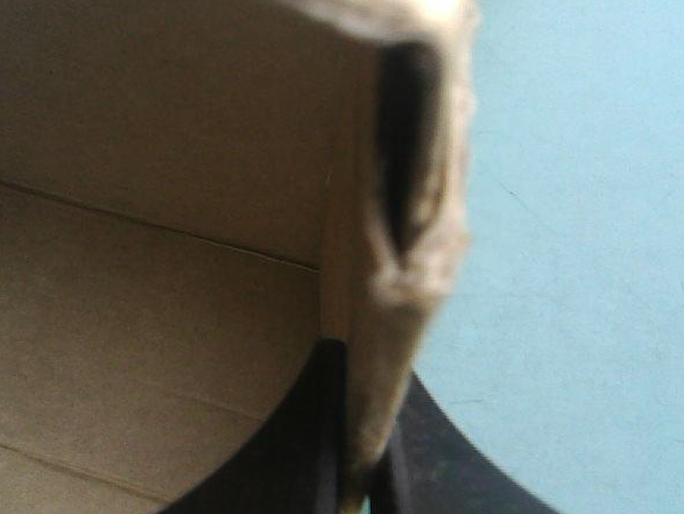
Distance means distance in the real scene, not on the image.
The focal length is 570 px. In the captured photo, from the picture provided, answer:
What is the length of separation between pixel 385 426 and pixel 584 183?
220mm

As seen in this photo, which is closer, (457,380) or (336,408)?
(336,408)

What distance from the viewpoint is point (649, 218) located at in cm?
26.2

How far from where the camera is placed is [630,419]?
23.0cm

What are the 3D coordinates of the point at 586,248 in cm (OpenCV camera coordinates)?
(10.9, -0.4, 25.7)

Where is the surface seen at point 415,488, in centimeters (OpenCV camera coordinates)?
(0.9, 2.7, 7.0)

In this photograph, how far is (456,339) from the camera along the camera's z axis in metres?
0.24

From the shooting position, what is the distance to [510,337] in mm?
242

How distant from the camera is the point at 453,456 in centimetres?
7.8

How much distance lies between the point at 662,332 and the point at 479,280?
3.05 inches

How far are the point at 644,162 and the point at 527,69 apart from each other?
0.244 ft

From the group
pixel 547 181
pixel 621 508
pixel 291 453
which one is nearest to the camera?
pixel 291 453

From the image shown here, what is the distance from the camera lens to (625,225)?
261mm

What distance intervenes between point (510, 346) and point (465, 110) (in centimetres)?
11.8

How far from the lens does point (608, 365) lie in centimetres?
23.8

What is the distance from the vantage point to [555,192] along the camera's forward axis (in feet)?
0.88

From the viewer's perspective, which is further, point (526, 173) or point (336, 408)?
point (526, 173)

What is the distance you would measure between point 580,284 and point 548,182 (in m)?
0.05

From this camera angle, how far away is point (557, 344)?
0.24 m

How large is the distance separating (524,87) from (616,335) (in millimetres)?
130

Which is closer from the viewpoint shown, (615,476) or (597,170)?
(615,476)

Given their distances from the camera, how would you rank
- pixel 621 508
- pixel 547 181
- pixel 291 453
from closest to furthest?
pixel 291 453, pixel 621 508, pixel 547 181

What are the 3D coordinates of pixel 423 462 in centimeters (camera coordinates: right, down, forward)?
(1.1, 2.7, 7.7)
